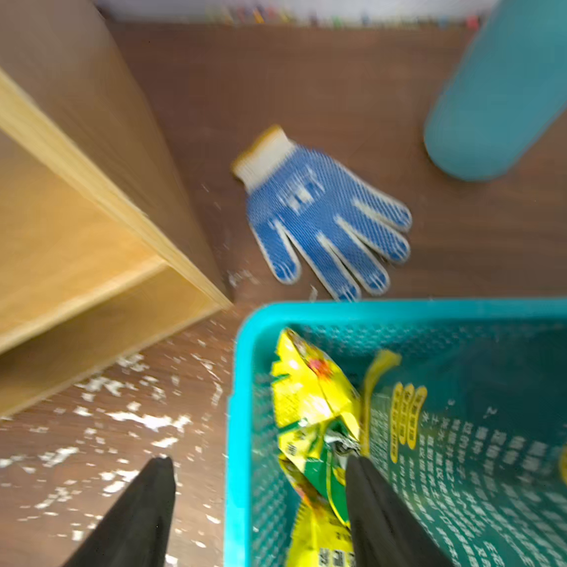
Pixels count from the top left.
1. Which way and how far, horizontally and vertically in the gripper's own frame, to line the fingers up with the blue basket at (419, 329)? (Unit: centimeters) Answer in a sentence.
The sideways and vertical offset from the gripper's axis to the blue basket at (419, 329) is 12.3 centimeters to the right and 4.8 centimeters down.
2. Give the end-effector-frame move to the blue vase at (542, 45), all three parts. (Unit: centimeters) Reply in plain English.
Looks like 19.6 centimeters to the right, 12.6 centimeters up and 21.2 centimeters forward.
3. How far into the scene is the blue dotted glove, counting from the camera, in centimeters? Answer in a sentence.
It's roughly 37.2 centimeters from the lens.
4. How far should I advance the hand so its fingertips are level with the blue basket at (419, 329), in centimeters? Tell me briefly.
Roughly 15.1 centimeters.
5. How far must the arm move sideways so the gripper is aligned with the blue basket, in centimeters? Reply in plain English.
12.3 centimeters to the right to line up with the blue basket.
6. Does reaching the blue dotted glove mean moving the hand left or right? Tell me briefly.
Right, as far as I can tell.
